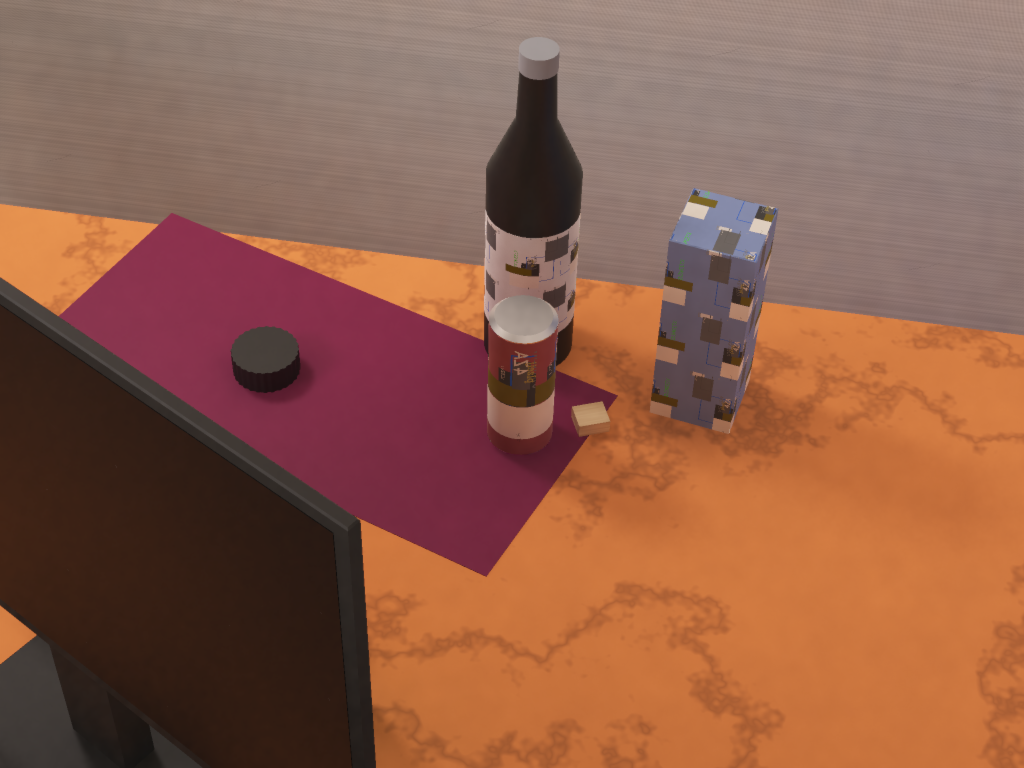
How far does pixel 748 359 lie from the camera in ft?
4.665

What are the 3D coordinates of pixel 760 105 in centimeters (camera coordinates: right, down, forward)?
(25.2, -28.2, 177.1)

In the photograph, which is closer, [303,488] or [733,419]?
[303,488]

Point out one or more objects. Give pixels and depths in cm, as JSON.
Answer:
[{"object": "block", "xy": [590, 419], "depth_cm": 142.1}, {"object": "can", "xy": [521, 374], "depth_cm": 133.7}]

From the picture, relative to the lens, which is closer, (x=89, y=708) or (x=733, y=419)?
(x=89, y=708)

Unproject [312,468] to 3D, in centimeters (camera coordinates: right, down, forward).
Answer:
(-15.9, 6.7, 139.4)

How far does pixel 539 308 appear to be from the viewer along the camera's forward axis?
4.377 ft

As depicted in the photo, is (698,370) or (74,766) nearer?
(74,766)

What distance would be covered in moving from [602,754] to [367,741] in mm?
378

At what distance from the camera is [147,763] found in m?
1.192

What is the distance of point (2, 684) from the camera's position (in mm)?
1234

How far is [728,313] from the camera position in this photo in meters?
1.340

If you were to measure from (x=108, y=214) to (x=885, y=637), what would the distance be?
1118 mm

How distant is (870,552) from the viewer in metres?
1.347

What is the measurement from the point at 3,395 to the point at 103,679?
0.235 metres

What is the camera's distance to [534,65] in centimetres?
127.8

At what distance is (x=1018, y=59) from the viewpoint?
66.29 inches

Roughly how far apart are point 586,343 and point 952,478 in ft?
1.068
